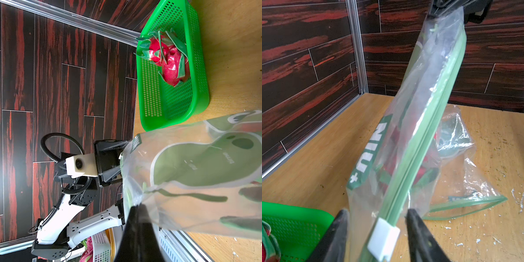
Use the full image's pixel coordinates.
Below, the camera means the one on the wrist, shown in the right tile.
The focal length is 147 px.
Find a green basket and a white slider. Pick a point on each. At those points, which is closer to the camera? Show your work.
Green basket: at (295, 208), depth: about 25.6 cm
White slider: at (383, 240), depth: about 8.1 cm
Comparison: 8.1 < 25.6
Closer: white slider
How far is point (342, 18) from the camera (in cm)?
62.5
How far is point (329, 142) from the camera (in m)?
0.53
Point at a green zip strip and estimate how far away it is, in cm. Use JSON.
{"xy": [427, 127], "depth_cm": 10.3}
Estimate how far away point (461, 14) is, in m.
0.15
